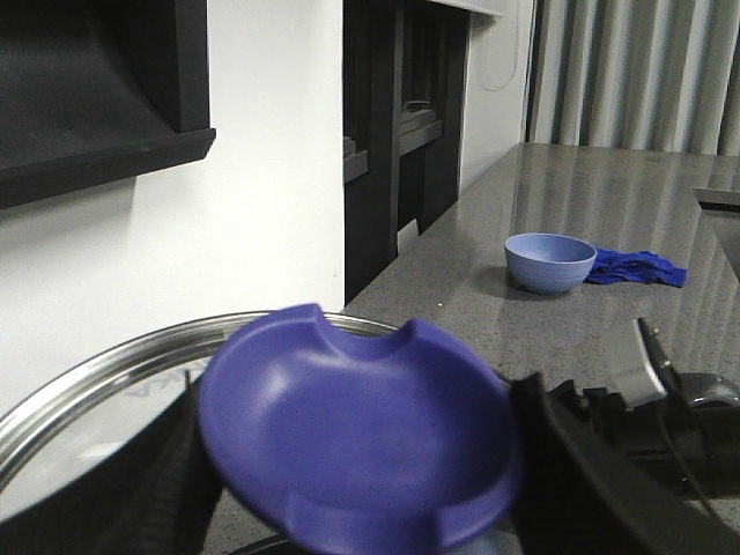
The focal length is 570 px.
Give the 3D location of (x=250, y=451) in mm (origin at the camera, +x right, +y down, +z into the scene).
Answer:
(-22, 36, 104)

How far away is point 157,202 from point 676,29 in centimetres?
226.1

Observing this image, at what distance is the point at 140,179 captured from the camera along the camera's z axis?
431 mm

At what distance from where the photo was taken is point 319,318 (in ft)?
0.418

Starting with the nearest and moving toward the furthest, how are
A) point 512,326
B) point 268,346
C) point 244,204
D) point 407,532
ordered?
point 407,532, point 268,346, point 244,204, point 512,326

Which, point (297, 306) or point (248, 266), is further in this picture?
point (248, 266)

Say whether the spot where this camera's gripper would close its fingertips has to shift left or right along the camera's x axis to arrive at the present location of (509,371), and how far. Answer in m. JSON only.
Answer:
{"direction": "right", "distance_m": 0.175}

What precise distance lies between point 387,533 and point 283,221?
1.868 ft

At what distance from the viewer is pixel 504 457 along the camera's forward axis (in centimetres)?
10.7

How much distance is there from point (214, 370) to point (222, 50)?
447mm

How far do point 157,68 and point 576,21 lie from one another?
224.3cm

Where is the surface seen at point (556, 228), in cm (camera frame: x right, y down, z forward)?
(41.9, -5.9, 128.7)

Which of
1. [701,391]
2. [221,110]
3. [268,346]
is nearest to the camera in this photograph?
[268,346]

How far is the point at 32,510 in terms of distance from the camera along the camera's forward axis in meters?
0.066

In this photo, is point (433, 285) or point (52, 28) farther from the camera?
point (433, 285)

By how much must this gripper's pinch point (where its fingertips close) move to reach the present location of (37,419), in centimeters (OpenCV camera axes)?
(-9.4, 1.4, 4.7)

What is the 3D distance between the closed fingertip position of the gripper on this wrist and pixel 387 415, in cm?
0.4

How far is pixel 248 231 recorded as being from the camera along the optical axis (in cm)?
58.1

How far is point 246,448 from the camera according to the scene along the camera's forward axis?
0.104 m

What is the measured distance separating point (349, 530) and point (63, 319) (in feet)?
1.169

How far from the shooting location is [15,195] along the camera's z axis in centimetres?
28.9

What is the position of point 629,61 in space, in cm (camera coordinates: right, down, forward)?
(100.6, -74.8, 223.6)

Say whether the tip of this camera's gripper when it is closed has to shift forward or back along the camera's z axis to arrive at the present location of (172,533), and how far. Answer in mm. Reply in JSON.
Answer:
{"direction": "back", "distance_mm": 23}

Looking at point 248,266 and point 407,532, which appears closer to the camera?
point 407,532

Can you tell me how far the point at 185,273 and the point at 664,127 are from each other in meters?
2.228

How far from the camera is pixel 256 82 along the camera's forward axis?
55.1cm

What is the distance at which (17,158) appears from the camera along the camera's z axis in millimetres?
292
